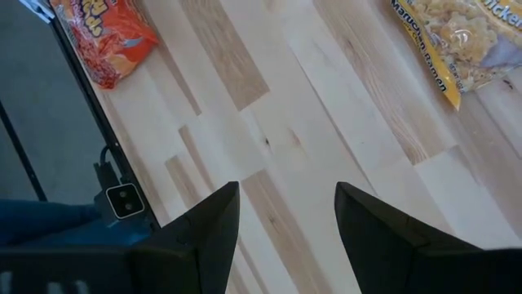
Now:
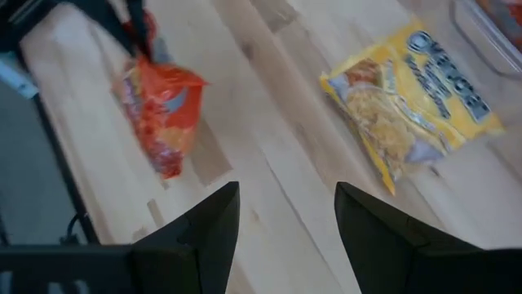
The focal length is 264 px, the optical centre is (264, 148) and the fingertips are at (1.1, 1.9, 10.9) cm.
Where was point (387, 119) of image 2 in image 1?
[464, 16]
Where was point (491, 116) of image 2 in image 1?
out of view
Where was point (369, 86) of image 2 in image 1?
out of view
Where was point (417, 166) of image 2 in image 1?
[493, 73]
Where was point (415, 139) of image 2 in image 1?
[497, 38]
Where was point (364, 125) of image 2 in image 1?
[432, 27]
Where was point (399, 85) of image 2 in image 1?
out of view
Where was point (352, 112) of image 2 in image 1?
[418, 11]
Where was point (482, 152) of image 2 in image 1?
out of view
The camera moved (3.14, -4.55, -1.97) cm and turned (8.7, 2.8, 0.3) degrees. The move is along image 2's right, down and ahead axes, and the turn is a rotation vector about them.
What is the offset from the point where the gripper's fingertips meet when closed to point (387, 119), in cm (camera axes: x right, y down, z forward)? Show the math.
Match in image 1: (464, 16)
Lens distortion: small
Corrected for the turn = (464, 16) rotated by (-8.7, -2.8, -0.3) degrees = (433, 65)
Shift in y = 65 - 119 = -54 px
Pixels from centre = 65 - 148 = -83 px
Depth = (focal length * move down - pixels from centre * move ahead) / shift = (264 * (-4.55) - (-83) * (-1.97)) / (-54) = (-1201.2 - 163.51) / (-54) = -1364.71 / (-54) = 25.3 cm
Right of the camera: about 11.9 cm
Down from the camera: about -2.8 cm
Offset = (right, down, depth) - fingertips = (11.9, -2.8, 25.3) - (1.1, 1.9, 10.9) = (10.8, -4.7, 14.4) cm
Is that point where the fingertips would close? no
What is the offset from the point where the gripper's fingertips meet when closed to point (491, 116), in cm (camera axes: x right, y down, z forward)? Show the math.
Match in image 1: out of view, so can't triangulate
Depth: about 23.1 cm
Right of the camera: about 20.2 cm
Down from the camera: about -2.9 cm
Offset = (right, down, depth) - fingertips = (20.2, -2.9, 23.1) - (1.1, 1.9, 10.9) = (19.1, -4.8, 12.2) cm
Is that point where the fingertips would close? no
